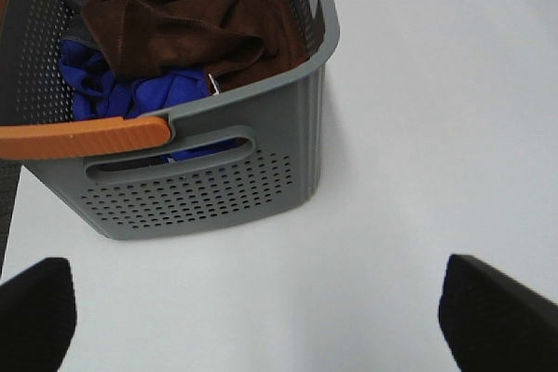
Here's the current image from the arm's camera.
**lateral offset of the orange handle seen at [65, 137] from the gripper fingers?
Options: right by 5 in | left by 5 in**
left by 5 in

**Along the gripper's forward direction, how far do the fingertips have left to the orange handle seen at [65, 137]?
Options: 4 in | 7 in**
7 in

**Compute the distance from the fingertips to the blue cloth seen at [138, 94].
Options: 15 in | 4 in | 7 in**
15 in

**What is the Euclidean distance from the gripper fingertips to the grey perforated basket seen at [203, 174]?
Options: 9 in | 15 in**
9 in

